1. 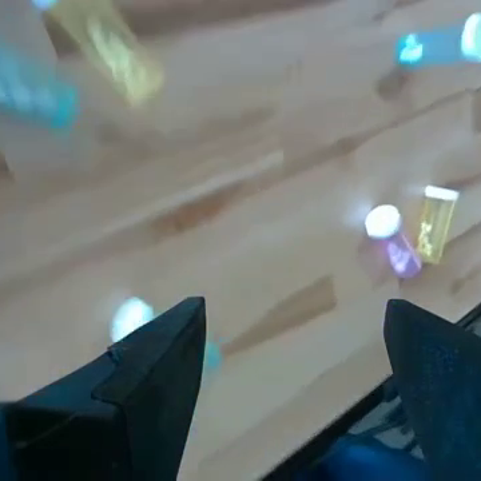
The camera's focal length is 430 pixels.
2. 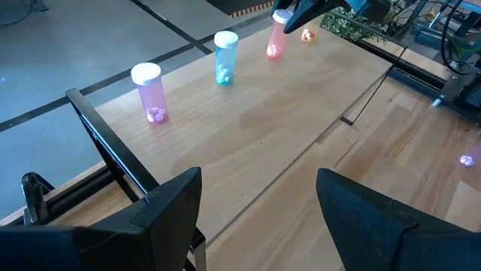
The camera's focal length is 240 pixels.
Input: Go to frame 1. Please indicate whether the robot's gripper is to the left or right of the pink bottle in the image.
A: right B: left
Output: B
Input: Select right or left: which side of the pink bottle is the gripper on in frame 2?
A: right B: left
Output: A
